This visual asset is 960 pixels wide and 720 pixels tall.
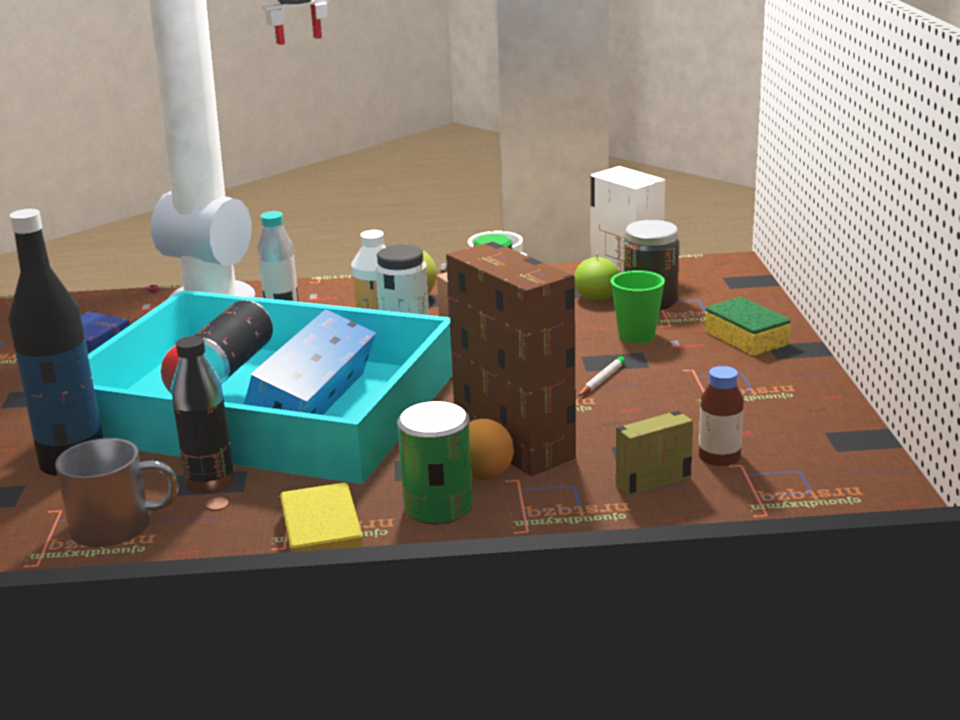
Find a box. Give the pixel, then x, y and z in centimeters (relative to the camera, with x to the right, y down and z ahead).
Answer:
(312, 367), at (-20.0, 0.9, 153.6)

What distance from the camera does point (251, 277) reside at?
13.489ft

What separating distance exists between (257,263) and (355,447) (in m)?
2.91

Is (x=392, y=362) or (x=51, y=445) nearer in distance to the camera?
(x=51, y=445)

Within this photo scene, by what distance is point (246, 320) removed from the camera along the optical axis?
1.58 metres

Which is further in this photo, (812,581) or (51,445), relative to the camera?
(51,445)

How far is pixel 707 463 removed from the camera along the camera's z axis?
1.44 meters

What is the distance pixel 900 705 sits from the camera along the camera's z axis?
41.00 inches

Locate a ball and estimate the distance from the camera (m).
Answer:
(489, 449), 1.386 m

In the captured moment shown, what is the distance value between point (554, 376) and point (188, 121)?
66.9cm

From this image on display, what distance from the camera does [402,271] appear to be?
66.90 inches

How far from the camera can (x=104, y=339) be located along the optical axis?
5.807ft

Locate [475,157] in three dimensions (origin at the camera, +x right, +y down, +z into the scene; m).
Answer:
(-0.018, -0.827, 5.258)

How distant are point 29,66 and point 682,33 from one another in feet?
7.58

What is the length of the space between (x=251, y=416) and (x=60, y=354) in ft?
0.71

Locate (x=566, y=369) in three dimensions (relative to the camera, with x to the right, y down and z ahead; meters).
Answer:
(0.094, 0.010, 1.404)

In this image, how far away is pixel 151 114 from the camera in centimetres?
467.0

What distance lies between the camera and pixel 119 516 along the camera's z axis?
52.06 inches

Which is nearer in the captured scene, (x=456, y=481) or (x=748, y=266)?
(x=456, y=481)
